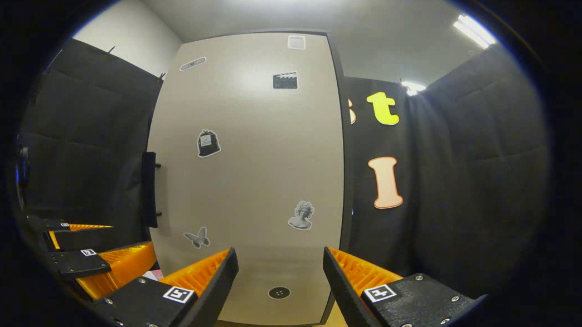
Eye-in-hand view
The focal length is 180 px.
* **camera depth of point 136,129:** 65.9 centimetres
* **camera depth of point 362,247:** 69.6 centimetres
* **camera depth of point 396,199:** 77.0 centimetres
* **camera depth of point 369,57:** 110.2 centimetres
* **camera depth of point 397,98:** 97.1 centimetres
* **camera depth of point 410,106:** 93.6 centimetres
